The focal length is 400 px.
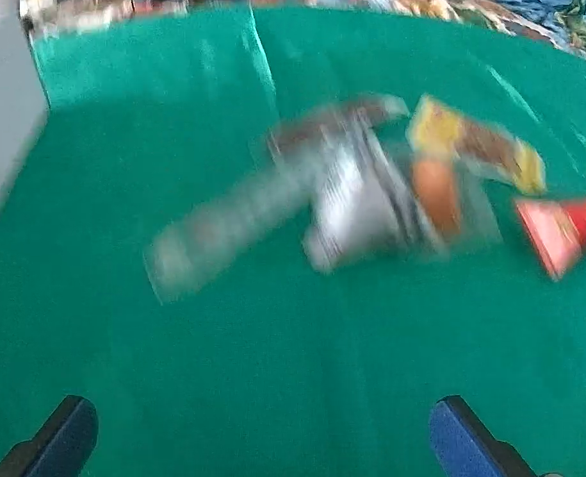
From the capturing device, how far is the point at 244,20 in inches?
15.55

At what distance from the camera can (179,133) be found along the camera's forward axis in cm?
24.9

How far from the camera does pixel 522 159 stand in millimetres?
257

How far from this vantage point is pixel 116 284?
0.566ft

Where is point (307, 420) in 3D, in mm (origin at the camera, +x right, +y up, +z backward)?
(6, -69, -138)

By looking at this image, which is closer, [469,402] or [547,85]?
[469,402]

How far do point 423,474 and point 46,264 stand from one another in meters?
0.203

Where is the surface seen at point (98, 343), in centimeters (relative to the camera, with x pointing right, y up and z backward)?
(-8.4, -4.4, -15.3)

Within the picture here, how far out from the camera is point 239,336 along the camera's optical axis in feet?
0.525

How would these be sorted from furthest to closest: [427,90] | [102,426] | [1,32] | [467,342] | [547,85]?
[547,85] > [427,90] > [1,32] > [467,342] > [102,426]

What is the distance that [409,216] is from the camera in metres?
0.185

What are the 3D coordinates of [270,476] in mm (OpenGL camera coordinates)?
(-7, -85, -124)

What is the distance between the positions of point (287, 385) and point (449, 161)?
18.1 centimetres

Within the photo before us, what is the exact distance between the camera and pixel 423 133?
262 mm

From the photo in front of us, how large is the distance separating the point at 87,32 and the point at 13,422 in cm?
45.2

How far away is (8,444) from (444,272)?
0.717 ft

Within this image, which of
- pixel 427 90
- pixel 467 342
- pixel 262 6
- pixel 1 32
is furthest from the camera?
pixel 262 6

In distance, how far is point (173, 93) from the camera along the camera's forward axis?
0.931ft

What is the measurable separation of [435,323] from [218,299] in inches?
3.89

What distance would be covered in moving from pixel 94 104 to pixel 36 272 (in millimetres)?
165

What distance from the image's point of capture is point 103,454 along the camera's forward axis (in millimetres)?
122

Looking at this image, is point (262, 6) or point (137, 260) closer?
point (137, 260)
